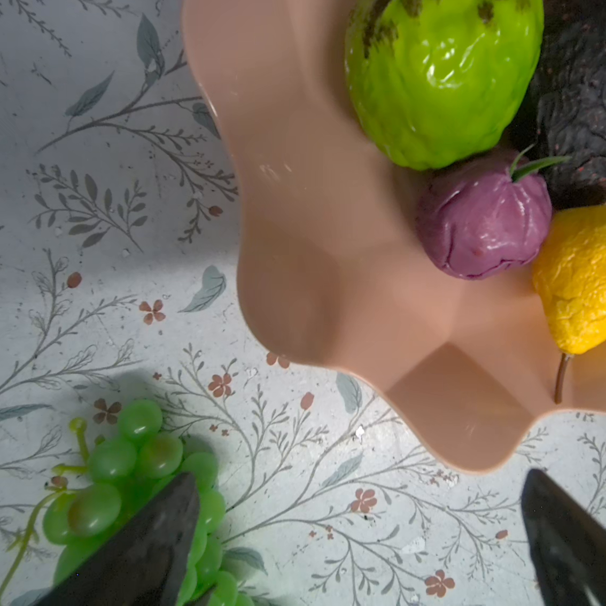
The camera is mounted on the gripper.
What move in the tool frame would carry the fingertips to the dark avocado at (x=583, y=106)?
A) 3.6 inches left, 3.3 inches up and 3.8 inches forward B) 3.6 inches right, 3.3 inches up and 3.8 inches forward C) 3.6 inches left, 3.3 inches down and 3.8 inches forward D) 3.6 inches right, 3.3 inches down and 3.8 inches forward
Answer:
B)
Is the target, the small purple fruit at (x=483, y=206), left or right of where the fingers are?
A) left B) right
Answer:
B)
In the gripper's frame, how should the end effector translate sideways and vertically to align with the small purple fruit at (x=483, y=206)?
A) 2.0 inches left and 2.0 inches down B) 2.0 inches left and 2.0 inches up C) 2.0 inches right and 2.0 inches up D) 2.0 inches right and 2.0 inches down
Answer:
C)
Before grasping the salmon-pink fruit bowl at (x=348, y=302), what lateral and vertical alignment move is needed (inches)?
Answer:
0.1 inches left and 0.4 inches up
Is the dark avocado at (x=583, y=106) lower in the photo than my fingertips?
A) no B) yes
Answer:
A)
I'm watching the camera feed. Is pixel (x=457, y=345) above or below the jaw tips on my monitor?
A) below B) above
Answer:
B)
